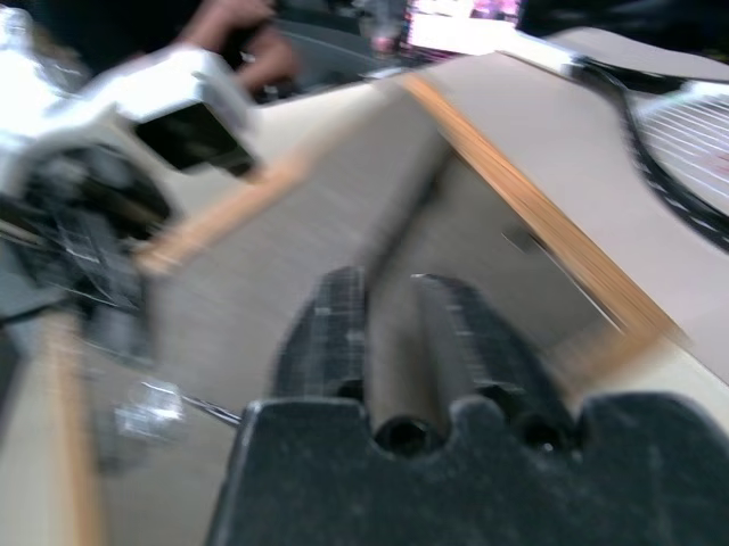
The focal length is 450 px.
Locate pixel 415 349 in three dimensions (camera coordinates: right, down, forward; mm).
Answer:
(19, 26, 151)

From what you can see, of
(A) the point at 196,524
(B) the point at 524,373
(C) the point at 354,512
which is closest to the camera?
(C) the point at 354,512

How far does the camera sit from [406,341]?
155mm

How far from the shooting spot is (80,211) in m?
0.178

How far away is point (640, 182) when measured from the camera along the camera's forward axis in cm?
38.3

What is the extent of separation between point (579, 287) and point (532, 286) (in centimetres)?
1.5

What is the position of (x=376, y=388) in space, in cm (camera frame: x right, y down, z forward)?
(0.6, 3.7, 14.4)

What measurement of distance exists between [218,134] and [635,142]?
414mm

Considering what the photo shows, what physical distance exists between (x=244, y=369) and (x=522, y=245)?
114mm

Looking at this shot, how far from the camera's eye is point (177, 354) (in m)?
0.180

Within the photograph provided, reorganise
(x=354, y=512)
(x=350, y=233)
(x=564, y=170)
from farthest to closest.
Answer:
(x=564, y=170) > (x=350, y=233) > (x=354, y=512)

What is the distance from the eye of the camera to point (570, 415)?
6.6 cm

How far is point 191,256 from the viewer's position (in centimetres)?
21.1

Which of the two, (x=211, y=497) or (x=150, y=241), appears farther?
(x=150, y=241)

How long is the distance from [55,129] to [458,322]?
0.606ft

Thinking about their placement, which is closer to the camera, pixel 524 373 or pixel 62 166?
pixel 524 373

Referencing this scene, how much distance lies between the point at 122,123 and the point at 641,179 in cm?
39.9

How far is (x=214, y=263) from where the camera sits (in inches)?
8.06

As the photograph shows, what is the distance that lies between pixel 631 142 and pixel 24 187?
48.4cm

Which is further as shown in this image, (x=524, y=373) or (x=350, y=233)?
(x=350, y=233)

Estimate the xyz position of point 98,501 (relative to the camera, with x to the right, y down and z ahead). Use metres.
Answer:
(-0.090, 0.079, 0.153)

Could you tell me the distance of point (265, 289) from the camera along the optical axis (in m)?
0.193

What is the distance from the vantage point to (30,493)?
23.6 centimetres
